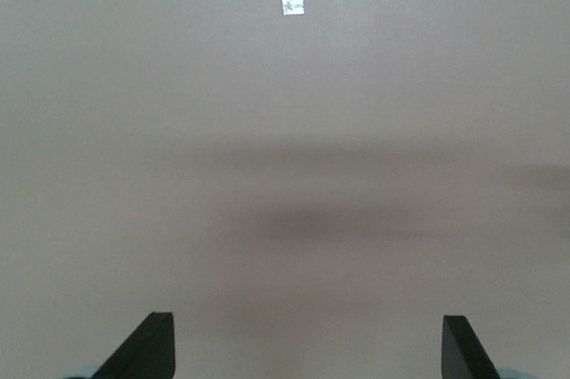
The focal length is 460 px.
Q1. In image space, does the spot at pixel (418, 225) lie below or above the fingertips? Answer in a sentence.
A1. In the image, the spot at pixel (418, 225) is above the fingertips.

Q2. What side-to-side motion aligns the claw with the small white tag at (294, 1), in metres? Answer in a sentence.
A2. The lateral offset of the small white tag at (294, 1) from the gripper fingertips is 0.04 metres to the left.

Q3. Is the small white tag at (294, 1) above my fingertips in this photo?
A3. Yes.

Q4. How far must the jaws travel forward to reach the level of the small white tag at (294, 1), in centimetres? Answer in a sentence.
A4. The along-axis distance from the fingertips to the small white tag at (294, 1) works out to 38 centimetres.

